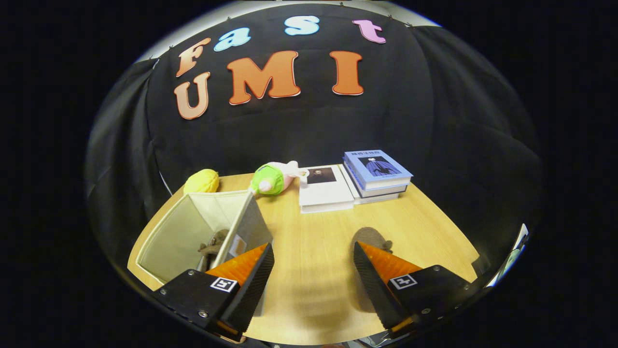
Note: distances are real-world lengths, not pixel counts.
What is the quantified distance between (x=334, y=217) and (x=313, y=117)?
0.541 meters

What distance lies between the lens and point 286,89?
61.4 centimetres

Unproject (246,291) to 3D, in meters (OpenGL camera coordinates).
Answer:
(-0.040, -0.077, -0.065)

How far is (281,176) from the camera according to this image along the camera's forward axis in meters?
0.496

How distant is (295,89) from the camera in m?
0.617

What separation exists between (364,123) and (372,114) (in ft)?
0.227

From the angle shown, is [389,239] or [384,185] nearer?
[389,239]

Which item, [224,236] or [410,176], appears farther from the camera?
[410,176]

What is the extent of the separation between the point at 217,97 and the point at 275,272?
2.879ft

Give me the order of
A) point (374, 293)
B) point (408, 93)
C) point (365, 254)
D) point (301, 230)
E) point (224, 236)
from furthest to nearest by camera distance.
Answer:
point (408, 93), point (301, 230), point (224, 236), point (365, 254), point (374, 293)

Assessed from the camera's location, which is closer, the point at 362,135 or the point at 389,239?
the point at 389,239

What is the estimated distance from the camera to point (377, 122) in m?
0.724

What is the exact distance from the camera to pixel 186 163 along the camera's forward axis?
0.764m

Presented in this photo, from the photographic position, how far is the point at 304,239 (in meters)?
0.367

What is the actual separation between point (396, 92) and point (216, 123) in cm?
96.4

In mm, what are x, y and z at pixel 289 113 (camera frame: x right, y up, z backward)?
(-112, 360, -683)

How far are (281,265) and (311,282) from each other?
8.0 cm

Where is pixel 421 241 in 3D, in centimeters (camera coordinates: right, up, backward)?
(26.4, -17.1, -29.2)

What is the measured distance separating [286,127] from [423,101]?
76.1 cm

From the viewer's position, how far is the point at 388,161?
49.9cm

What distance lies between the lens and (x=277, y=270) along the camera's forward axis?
282 mm

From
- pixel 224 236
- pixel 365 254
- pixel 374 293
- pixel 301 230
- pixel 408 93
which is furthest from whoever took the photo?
pixel 408 93

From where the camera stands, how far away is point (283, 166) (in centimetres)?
51.0
